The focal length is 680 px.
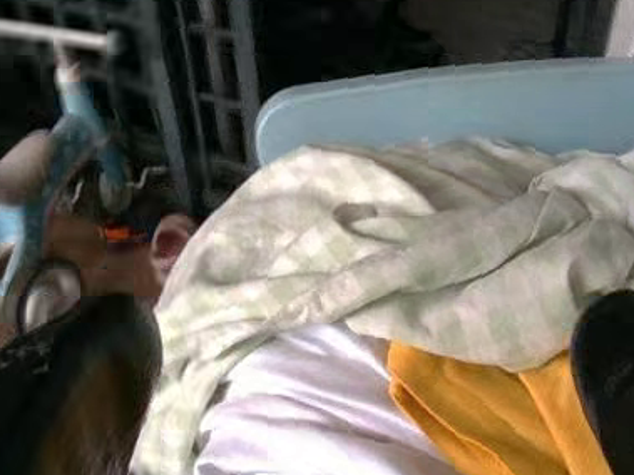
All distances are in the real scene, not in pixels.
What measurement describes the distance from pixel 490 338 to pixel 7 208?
1.071 meters

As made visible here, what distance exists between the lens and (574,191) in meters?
0.343

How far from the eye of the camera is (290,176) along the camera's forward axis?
397 mm

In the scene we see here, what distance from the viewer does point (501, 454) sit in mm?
255

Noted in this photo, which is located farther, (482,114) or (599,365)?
(482,114)

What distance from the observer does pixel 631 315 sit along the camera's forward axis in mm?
94

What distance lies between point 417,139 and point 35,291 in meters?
0.818

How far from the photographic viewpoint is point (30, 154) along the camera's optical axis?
121.9cm

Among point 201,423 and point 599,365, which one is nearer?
point 599,365

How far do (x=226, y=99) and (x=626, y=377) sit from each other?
4.151 ft

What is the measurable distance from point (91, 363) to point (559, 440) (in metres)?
0.223

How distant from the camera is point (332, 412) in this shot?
288mm

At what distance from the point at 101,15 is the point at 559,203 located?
1.232 meters

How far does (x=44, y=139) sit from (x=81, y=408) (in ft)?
4.221

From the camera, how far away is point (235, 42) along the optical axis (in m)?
1.211

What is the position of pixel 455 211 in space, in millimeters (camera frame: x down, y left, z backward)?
(-12, -68, -334)

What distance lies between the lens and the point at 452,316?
0.287m

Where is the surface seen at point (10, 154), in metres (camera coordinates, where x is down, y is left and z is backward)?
(-0.144, 0.535, -1.211)

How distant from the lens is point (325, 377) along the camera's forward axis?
0.301 m

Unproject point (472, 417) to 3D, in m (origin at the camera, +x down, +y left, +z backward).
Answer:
(0.074, -0.064, -0.273)

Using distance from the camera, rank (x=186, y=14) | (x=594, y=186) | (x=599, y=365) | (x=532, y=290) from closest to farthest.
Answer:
(x=599, y=365) → (x=532, y=290) → (x=594, y=186) → (x=186, y=14)

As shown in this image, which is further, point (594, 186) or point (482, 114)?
point (482, 114)

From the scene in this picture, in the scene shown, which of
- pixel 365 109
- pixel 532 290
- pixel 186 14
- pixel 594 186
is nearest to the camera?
pixel 532 290
